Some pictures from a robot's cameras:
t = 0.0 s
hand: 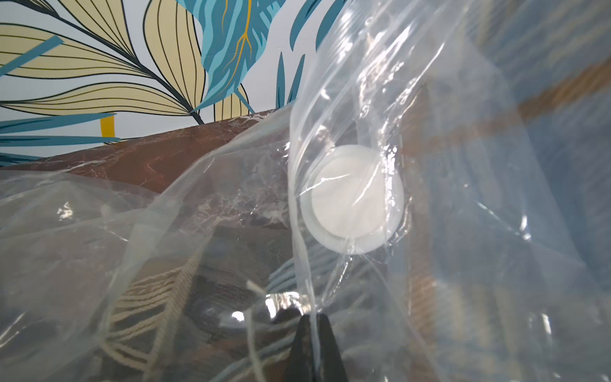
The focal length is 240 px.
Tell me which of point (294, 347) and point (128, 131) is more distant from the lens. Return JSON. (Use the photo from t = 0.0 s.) {"answer": "point (128, 131)"}
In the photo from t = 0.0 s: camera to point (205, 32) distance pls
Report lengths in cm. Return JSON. {"answer_cm": 41.4}
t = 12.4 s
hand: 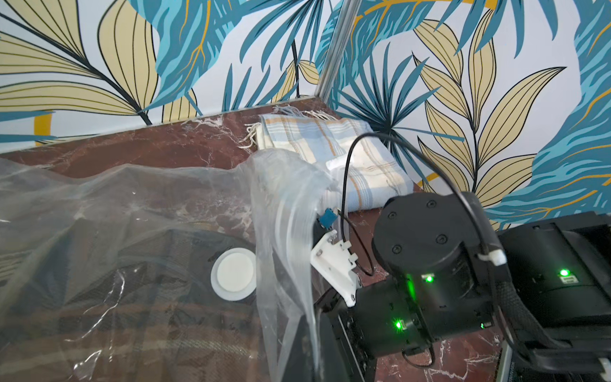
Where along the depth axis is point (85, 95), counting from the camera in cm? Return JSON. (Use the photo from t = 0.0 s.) {"answer_cm": 38.7}
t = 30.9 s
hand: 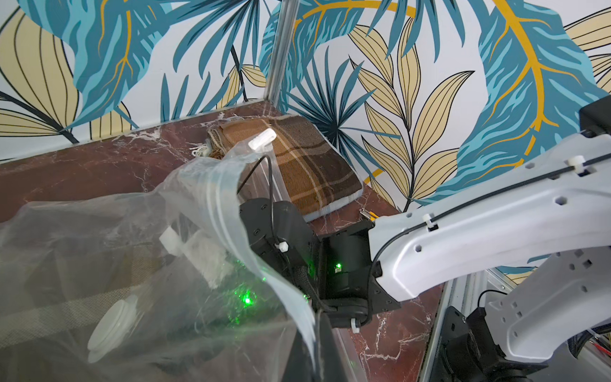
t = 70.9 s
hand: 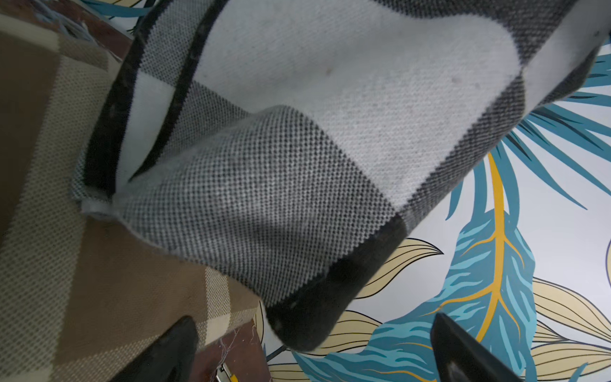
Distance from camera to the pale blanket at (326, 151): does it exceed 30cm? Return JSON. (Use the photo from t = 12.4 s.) {"answer": true}
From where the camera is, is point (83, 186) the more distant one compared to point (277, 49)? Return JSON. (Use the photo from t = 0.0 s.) {"answer": false}
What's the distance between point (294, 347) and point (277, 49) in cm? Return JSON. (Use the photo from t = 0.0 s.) {"answer_cm": 52.4}
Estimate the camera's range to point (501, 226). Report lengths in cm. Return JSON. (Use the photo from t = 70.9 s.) {"answer_cm": 37.2}
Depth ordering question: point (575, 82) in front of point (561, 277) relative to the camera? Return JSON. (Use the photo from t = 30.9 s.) {"answer": false}
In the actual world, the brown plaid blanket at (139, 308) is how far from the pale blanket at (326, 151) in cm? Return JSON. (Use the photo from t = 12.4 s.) {"answer_cm": 42.2}
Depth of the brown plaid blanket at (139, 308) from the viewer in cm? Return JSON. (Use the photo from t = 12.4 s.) {"answer_cm": 26.9}
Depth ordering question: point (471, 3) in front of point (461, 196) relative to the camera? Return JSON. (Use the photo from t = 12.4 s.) {"answer": false}
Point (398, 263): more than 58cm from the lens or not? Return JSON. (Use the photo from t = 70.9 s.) {"answer": false}
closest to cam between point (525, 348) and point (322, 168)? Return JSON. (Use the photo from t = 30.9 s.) {"answer": "point (525, 348)"}
